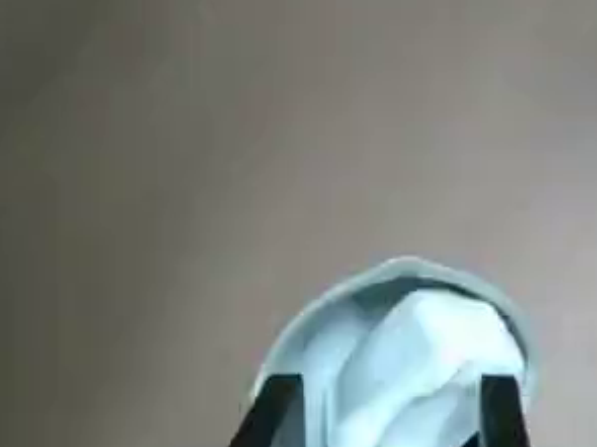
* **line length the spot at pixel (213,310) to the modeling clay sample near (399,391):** 9.0 inches
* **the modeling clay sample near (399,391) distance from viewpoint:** 6.1 inches
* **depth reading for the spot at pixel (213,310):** 14.8 inches
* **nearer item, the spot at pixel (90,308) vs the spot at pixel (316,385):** the spot at pixel (316,385)
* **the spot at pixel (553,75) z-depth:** 13.6 inches
